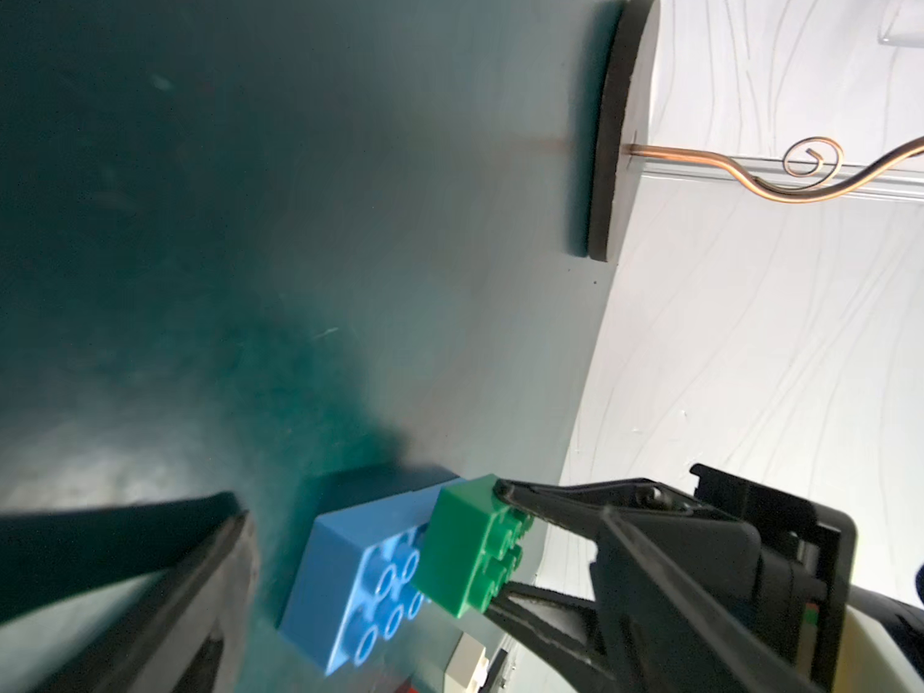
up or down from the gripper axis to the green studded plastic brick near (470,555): down
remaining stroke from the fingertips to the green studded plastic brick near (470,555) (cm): 2.3
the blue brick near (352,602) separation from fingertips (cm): 3.4
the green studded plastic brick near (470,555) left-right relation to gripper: right
